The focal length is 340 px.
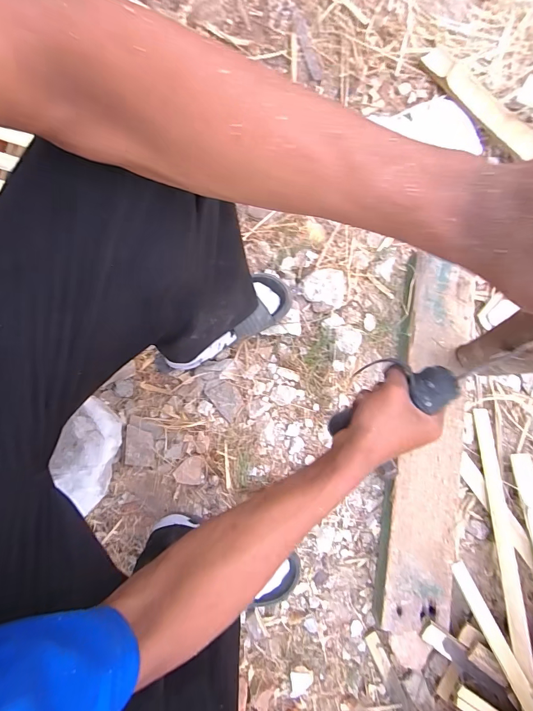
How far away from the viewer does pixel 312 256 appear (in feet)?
2.265

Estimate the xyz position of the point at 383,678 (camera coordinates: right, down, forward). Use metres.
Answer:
(0.196, 0.540, 0.578)

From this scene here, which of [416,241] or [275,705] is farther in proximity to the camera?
[275,705]

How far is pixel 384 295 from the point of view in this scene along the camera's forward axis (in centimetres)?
68.5

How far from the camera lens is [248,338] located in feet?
2.266

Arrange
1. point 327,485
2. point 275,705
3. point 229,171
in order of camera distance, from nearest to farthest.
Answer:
point 229,171 → point 327,485 → point 275,705

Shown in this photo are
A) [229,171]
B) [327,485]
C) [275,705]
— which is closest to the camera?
[229,171]

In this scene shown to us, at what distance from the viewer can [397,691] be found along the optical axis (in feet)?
1.887

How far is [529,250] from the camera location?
0.493 feet

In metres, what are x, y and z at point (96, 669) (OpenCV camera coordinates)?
(-0.102, 0.188, 0.206)

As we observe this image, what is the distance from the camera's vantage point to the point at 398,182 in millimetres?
166

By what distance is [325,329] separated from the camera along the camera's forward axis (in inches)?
25.86

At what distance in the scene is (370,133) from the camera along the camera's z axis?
0.170 m

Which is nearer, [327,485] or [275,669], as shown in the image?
[327,485]

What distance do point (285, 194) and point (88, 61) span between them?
0.105m

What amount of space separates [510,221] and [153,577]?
13.18 inches

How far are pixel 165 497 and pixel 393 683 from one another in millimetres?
498

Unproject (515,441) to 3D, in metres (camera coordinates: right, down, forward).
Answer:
(0.457, 0.157, 0.631)

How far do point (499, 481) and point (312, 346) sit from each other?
1.321 feet

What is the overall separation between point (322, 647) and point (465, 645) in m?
0.227

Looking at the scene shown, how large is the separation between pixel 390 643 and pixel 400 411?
0.501 metres

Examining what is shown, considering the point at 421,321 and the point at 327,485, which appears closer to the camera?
the point at 327,485

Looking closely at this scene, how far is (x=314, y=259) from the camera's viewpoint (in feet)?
2.260
